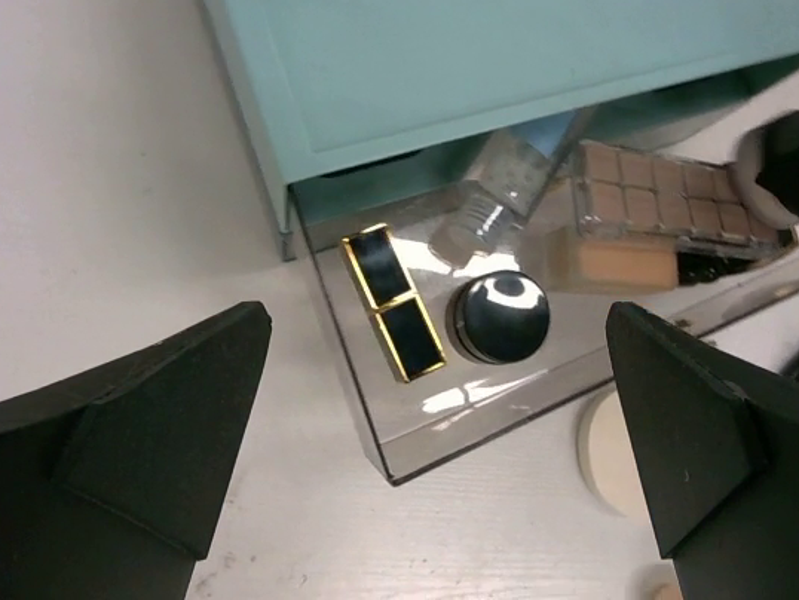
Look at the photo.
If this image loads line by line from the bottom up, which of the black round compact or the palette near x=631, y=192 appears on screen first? the black round compact
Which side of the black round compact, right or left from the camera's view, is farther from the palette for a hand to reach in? left
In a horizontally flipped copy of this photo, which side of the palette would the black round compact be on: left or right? right
